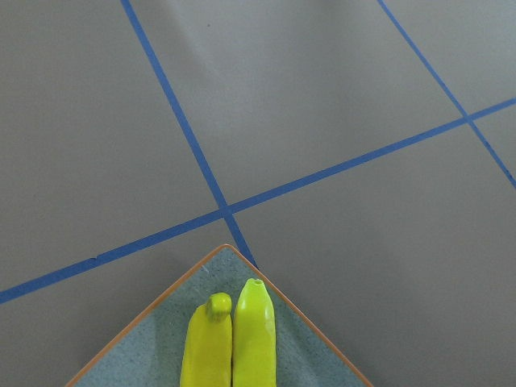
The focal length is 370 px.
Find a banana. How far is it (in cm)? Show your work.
Pixel: (206, 358)
Endpoints: (186, 339), (231, 340)
Apparent size = √((231 − 186)² + (340 − 339)²) = 45 px
Real size ≈ 3.4 cm
Depth = focal length × real size ÷ apparent size = 370 × 3.4 ÷ 45 = 28.0 cm
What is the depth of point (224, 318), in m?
0.24
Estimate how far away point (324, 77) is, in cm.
51.2
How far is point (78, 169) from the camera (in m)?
0.38
